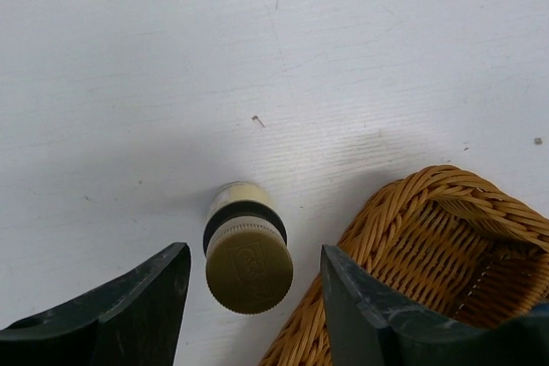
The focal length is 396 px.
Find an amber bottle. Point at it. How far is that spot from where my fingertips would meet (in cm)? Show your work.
Where the fingertips would meet: pixel (252, 253), depth ≈ 14.9 cm
Amber bottle: pixel (247, 273), depth ≈ 12.4 cm
Forward = object depth - fingertip depth = 12.4 - 14.9 = -2.5 cm
Right of the fingertips ≈ -0.1 cm
Down from the fingertips ≈ 0.4 cm
Total distance = √(forward² + right² + down²) = √((-2.5)² + (-0.1)² + 0.4²) = 2.5 cm
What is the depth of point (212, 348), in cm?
28.4
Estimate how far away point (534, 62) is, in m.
0.280
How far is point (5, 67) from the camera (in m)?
0.253
